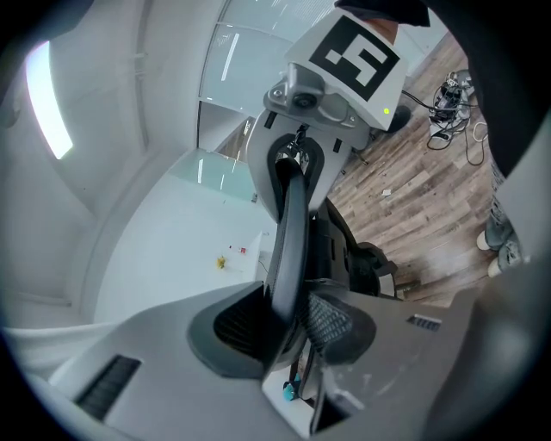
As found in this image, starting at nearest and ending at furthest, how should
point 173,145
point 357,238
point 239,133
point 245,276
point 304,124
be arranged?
1. point 304,124
2. point 357,238
3. point 245,276
4. point 173,145
5. point 239,133

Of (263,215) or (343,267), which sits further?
(263,215)

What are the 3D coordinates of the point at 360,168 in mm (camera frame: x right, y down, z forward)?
(1078, -657, 1482)

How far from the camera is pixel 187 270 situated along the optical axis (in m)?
1.245

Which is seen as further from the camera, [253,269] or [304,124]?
[253,269]

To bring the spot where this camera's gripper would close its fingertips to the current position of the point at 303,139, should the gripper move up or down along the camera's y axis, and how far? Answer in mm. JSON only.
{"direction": "up", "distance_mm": 124}

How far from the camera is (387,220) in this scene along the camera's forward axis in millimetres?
980

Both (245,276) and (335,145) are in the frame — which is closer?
(335,145)

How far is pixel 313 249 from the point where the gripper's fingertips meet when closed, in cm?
3.6

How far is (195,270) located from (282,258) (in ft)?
5.335

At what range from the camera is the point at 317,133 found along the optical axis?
0.328 feet

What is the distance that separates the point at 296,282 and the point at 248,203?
6.599ft

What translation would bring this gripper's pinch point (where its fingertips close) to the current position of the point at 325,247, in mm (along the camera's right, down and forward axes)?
(36, -27, 4)

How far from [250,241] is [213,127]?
2.684 metres

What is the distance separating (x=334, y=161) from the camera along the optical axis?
0.364 feet

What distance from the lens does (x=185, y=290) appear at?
1138mm

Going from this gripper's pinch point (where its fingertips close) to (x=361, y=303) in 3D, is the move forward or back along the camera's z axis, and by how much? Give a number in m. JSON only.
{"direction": "back", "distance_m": 0.055}

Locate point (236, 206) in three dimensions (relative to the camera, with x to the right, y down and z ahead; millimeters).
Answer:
(-630, -184, 1911)

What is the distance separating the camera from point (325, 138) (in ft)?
0.334

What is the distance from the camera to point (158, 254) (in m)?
1.175

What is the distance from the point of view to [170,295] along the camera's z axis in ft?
3.437

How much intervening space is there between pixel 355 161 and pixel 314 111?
197.9 cm

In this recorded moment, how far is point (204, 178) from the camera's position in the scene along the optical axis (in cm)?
192.1

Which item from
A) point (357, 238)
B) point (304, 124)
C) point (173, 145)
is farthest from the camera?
point (173, 145)

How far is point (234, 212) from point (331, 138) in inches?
73.97

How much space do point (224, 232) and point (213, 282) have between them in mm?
638

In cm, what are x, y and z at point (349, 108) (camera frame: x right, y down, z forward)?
(6.2, -9.4, 8.3)
